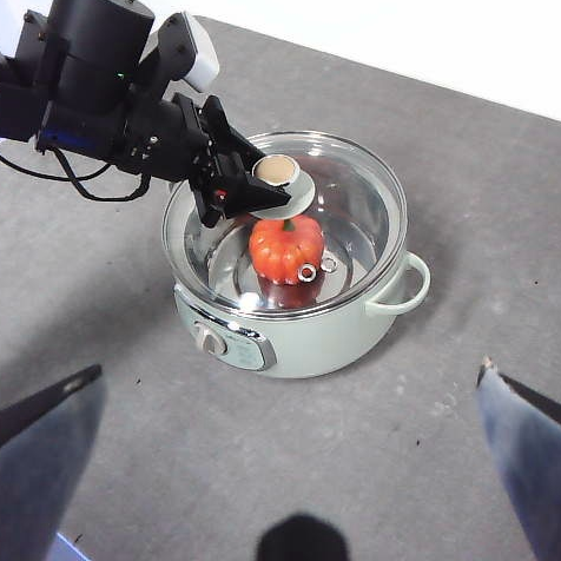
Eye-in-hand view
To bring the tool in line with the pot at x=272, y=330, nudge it left.
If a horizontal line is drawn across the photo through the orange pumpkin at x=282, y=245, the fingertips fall below it.
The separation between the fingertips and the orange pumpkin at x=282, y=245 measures 0.40 m.
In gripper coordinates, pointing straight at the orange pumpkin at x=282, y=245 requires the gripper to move down.
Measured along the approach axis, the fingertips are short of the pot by 0.30 m.
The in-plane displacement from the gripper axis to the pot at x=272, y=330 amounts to 0.02 m to the left and 0.14 m down.
